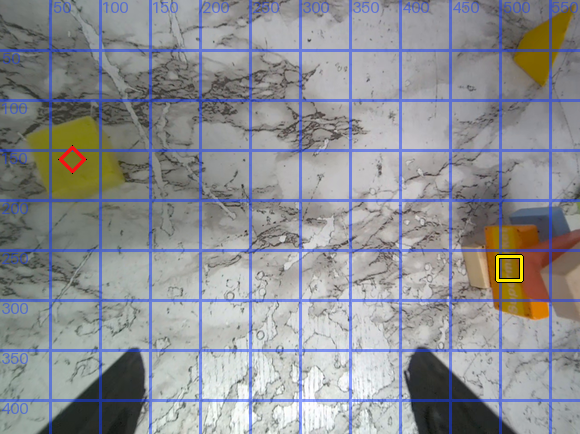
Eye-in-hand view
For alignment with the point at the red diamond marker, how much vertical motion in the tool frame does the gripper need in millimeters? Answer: up by 37
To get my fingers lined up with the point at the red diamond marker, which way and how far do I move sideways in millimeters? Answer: left by 96
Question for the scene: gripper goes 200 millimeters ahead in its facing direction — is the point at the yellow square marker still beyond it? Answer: no
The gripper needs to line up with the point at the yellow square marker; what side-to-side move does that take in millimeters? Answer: right by 166
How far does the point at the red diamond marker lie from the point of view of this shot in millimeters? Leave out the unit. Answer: 146
